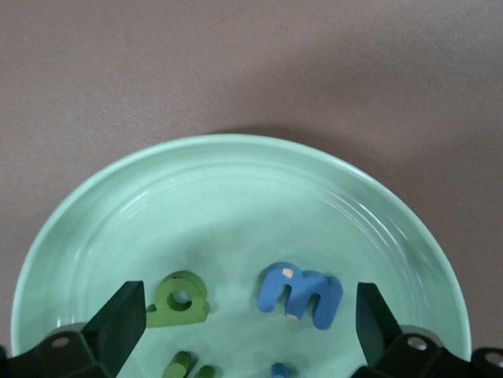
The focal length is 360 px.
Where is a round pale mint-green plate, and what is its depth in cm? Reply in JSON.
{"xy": [217, 206], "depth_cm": 16.7}
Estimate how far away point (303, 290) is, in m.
0.165
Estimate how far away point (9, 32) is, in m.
0.164
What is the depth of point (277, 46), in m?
0.161
